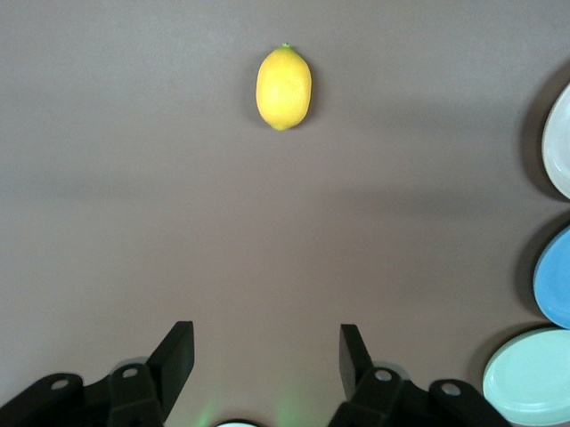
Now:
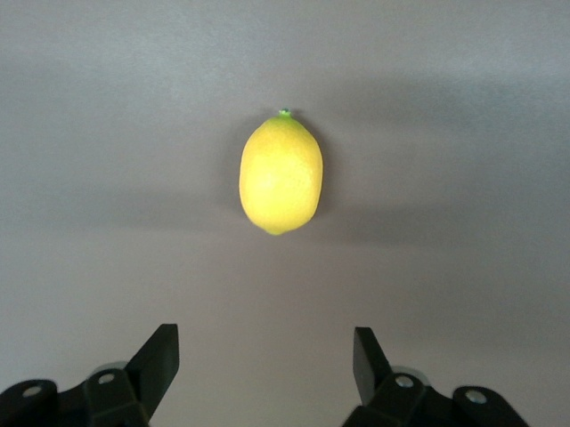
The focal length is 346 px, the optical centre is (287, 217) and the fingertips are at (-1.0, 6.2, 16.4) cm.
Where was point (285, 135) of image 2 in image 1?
[286, 56]
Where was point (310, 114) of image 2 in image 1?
[303, 48]
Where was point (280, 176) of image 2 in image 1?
[284, 82]
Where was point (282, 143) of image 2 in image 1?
[284, 61]
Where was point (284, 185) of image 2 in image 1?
[286, 88]
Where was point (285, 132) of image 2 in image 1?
[286, 54]
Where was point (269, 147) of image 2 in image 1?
[276, 64]
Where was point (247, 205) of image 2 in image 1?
[261, 104]
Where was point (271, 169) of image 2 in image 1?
[277, 77]
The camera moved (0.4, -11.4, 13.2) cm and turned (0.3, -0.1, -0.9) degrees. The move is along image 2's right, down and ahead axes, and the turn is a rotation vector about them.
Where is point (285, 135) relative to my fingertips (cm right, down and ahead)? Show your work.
In image 1: (286, 56)
Lens distortion: small
Without the rotation = (286, 56) rotated by (-0.3, 0.1, 0.9) degrees = (289, 58)
Parallax in y = 58 - 135 = -77 px
Pixels from centre = 58 - 217 = -159 px
Depth = (focal length * move down - pixels from centre * move ahead) / parallax = (346 * (-11.4) - (-159) * 13.2) / (-77) = (-3944.4 - (-2098.8)) / (-77) = -1845.6 / (-77) = 24.0 cm
Right of the camera = (x - centre x) * depth / focal length = (285 - 287) * 24.0 / 346 = -0.1 cm
Down from the camera = (y - centre y) * depth / focal length = (135 - 217) * 24.0 / 346 = -5.7 cm
From the fingertips = (right, down, depth) - fingertips = (-0.1, -5.7, 24.0) - (-1.0, 6.2, 16.4) = (0.9, -11.9, 7.6) cm
Between the fingers? no
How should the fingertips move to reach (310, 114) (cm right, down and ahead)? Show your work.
In image 1: (303, 48)
Lens distortion: small
Without the rotation = (303, 48) rotated by (-0.3, 0.1, 0.9) degrees = (306, 50)
Parallax in y = 50 - 114 = -64 px
Pixels from centre = 50 - 217 = -167 px
Depth = (focal length * move down - pixels from centre * move ahead) / parallax = (346 * (-11.4) - (-167) * 13.2) / (-64) = (-3944.4 - (-2204.4)) / (-64) = -1740 / (-64) = 27.2 cm
Right of the camera = (x - centre x) * depth / focal length = (310 - 287) * 27.2 / 346 = 1.8 cm
Down from the camera = (y - centre y) * depth / focal length = (114 - 217) * 27.2 / 346 = -8.1 cm
From the fingertips = (right, down, depth) - fingertips = (1.8, -8.1, 27.2) - (-1.0, 6.2, 16.4) = (2.8, -14.3, 10.8) cm
Between the fingers? no
